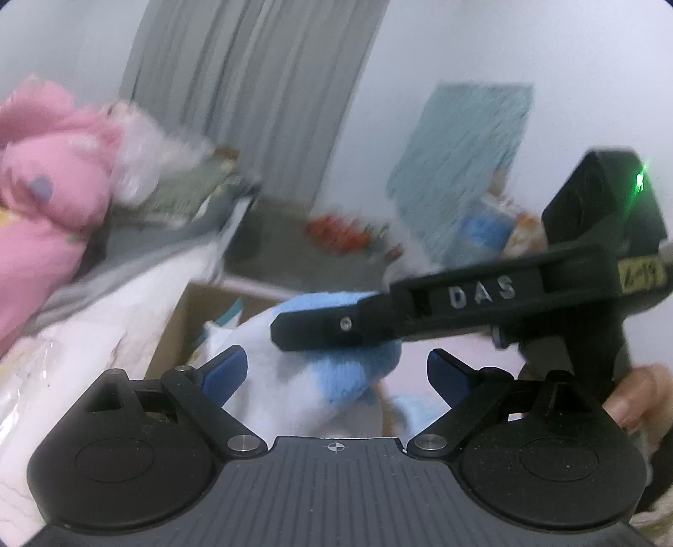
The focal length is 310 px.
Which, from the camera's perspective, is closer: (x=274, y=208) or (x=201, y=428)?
(x=201, y=428)

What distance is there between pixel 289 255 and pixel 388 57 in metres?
1.821

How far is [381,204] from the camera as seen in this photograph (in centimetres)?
266.8

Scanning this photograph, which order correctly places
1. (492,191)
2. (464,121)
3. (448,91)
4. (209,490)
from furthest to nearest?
1. (448,91)
2. (464,121)
3. (492,191)
4. (209,490)

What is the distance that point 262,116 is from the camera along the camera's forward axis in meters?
2.443

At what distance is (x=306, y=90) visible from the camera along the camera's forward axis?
2370 mm

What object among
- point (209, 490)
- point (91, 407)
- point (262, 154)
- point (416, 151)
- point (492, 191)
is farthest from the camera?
point (262, 154)

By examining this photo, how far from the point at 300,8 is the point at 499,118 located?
2.007 metres

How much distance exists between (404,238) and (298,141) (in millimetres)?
1268

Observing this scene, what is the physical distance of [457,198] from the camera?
1.707 meters

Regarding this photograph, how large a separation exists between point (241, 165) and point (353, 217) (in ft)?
3.660

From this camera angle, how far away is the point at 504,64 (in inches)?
52.73

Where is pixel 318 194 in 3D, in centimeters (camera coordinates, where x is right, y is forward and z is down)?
(-17.5, 278.3, -74.5)

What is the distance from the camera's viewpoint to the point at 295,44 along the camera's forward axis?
2.164m

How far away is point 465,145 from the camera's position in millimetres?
1683

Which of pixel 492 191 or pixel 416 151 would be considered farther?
pixel 416 151

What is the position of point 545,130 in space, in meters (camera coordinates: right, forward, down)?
(0.937, 1.088, -0.663)

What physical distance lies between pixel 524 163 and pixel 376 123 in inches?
58.88

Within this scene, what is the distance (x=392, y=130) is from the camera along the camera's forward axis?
241.3cm

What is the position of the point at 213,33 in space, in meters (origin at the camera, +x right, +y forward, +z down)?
(-1.104, 2.002, -2.157)

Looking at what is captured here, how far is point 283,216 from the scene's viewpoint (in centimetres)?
254.7

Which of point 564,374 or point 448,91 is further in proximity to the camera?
point 448,91

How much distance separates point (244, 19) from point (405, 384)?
301.6 cm
